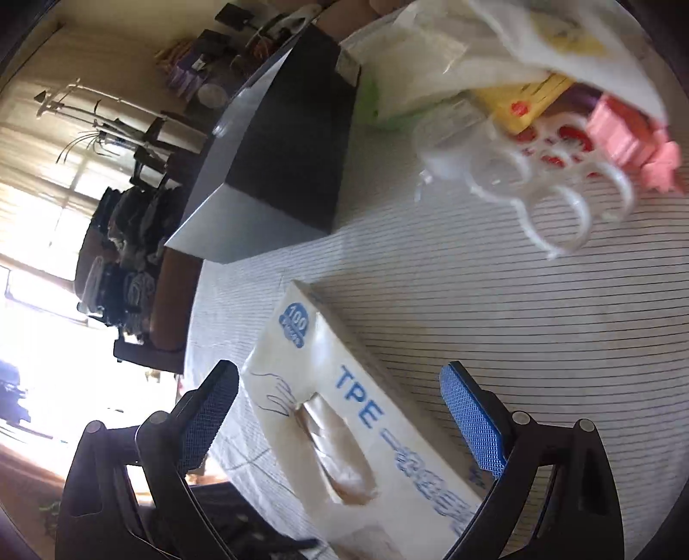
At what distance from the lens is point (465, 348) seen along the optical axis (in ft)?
0.477

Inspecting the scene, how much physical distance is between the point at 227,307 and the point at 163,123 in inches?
57.94

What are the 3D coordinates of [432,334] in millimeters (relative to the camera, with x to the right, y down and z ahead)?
(60, 31, 164)

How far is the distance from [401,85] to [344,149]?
118mm

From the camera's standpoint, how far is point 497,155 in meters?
0.135

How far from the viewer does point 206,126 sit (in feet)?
3.860

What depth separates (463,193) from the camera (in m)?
0.168

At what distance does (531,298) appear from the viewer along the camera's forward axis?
123 millimetres

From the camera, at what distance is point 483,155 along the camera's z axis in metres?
0.140

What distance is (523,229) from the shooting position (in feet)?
0.438

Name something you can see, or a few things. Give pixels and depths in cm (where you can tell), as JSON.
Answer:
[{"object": "black box", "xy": [280, 142], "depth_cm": 22.3}, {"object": "white bag", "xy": [452, 56]}, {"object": "yellow packet", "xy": [526, 104], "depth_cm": 10.6}]

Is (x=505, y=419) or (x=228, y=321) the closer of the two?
(x=505, y=419)

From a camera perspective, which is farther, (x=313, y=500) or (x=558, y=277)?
(x=313, y=500)

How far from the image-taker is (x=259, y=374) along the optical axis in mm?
263

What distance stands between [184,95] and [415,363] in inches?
88.60

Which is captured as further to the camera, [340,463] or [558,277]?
[340,463]

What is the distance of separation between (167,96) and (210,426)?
7.396 feet

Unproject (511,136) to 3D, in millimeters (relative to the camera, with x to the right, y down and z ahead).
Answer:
(110, -95, 123)
